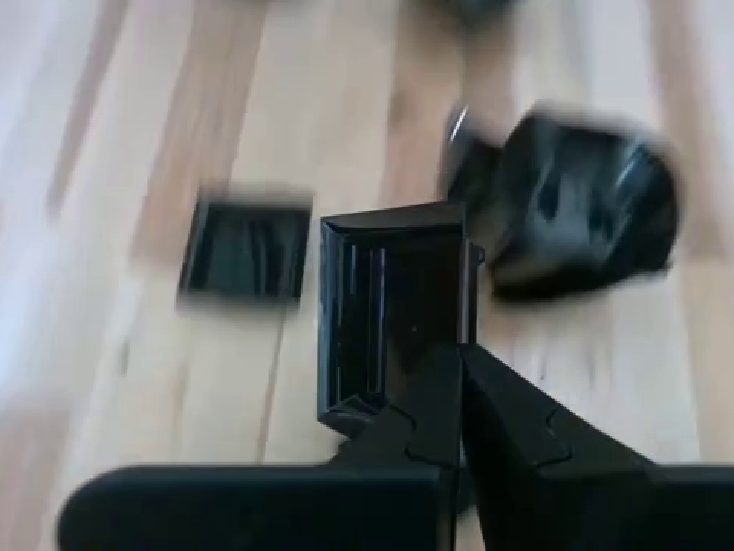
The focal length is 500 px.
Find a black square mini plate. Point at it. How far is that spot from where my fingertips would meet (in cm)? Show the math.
Where the fingertips would meet: at (461, 361), depth ≈ 10.9 cm
Black square mini plate: at (246, 242), depth ≈ 26.8 cm
Ahead = object depth - fingertip depth = 26.8 - 10.9 = 15.9 cm
Right of the fingertips ≈ -10.1 cm
Down from the fingertips ≈ -3.7 cm
Distance = √(ahead² + right² + down²) = √(15.9² + (-10.1)² + (-3.7)²) = 19.2 cm
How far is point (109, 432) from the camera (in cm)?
23.8
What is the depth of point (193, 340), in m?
0.255
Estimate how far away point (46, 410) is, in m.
0.239
